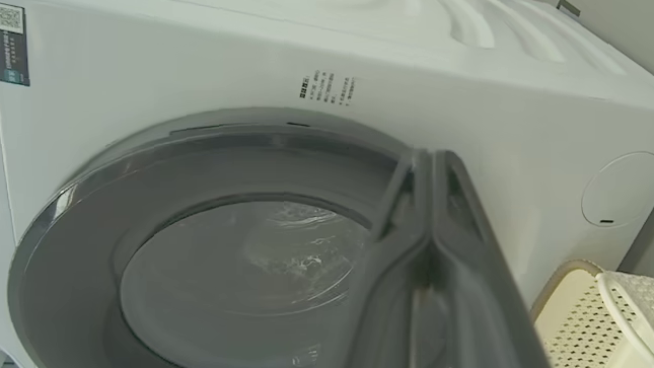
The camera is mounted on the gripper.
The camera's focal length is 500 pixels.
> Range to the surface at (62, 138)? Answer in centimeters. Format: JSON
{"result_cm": 43.0}
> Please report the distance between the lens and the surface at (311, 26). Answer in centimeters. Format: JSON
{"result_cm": 40.2}
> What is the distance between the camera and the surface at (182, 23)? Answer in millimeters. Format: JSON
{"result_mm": 371}
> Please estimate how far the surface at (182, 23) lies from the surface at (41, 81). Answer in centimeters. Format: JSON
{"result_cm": 11.9}
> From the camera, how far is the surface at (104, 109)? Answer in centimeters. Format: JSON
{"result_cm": 41.2}
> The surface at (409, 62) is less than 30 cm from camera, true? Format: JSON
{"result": false}
